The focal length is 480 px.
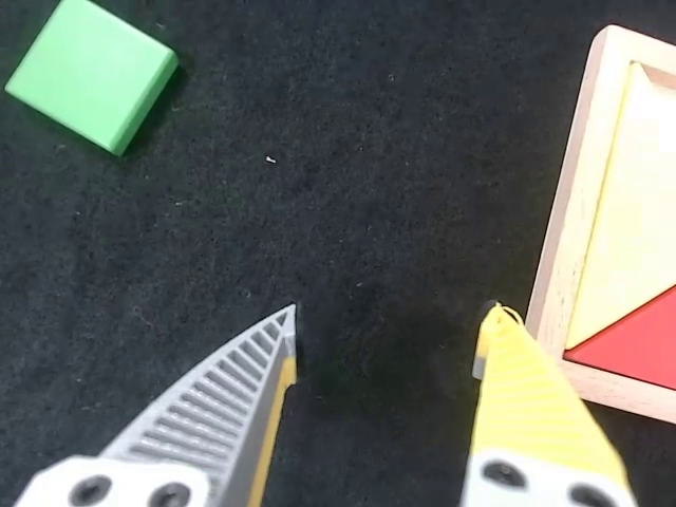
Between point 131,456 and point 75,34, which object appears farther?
point 75,34

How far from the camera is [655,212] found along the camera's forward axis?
0.16 meters

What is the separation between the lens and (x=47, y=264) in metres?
0.14

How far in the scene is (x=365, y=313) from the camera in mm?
152

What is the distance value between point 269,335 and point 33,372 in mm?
79

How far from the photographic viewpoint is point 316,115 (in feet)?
0.51

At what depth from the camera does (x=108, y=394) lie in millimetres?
144

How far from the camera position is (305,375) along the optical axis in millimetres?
149

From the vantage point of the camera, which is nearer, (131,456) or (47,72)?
(131,456)

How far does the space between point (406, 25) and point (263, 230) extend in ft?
0.27

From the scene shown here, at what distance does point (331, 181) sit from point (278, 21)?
2.17 inches

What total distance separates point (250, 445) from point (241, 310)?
0.215ft

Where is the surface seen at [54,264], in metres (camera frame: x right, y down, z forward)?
(-0.082, 0.005, 0.145)

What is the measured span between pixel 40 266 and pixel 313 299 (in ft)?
0.27

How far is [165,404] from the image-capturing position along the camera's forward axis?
0.298 ft

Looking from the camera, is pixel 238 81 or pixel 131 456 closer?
pixel 131 456

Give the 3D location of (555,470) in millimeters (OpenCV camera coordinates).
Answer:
(34, 33, 72)

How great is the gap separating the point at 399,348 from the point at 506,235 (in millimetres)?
51

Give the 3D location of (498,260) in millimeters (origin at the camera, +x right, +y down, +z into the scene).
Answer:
(56, 4, 157)

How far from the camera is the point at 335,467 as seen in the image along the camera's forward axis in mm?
148

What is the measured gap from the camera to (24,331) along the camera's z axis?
0.14m
